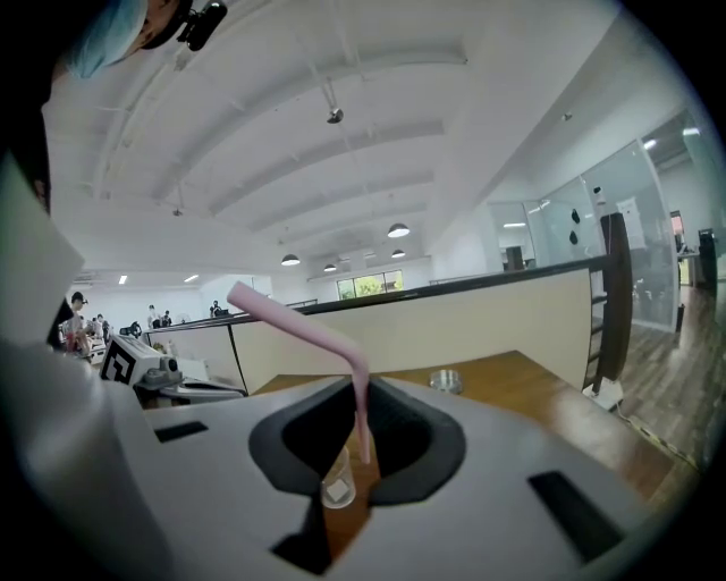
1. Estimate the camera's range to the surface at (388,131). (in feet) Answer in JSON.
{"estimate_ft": 7.9}
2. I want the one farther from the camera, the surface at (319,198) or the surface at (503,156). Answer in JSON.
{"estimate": "surface at (319,198)"}
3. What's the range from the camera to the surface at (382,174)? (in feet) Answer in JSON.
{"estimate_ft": 11.2}
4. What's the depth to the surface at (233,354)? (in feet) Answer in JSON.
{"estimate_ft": 2.5}
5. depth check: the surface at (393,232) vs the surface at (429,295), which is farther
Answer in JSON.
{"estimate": "surface at (393,232)"}
